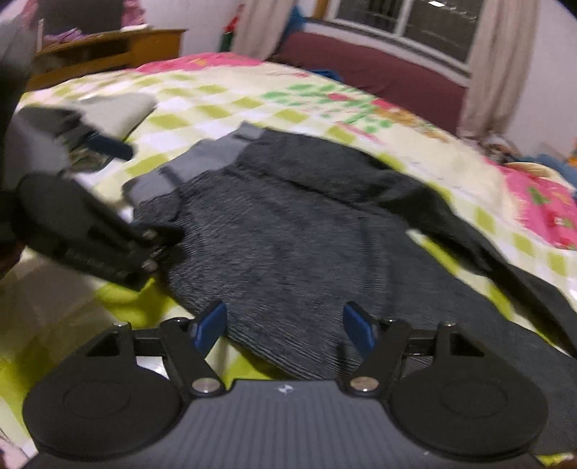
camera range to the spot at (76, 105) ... 33.0 centimetres.
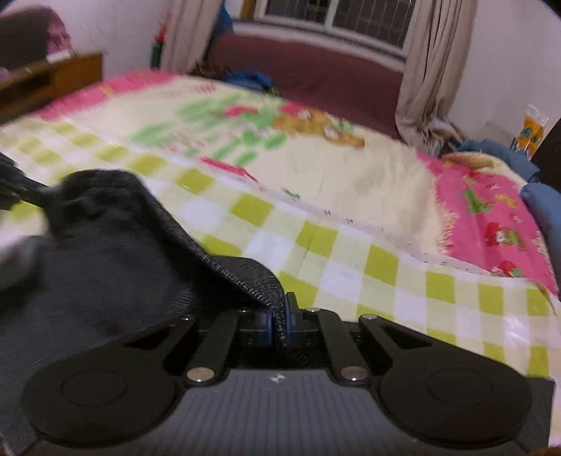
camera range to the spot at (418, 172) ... 62.8 centimetres.
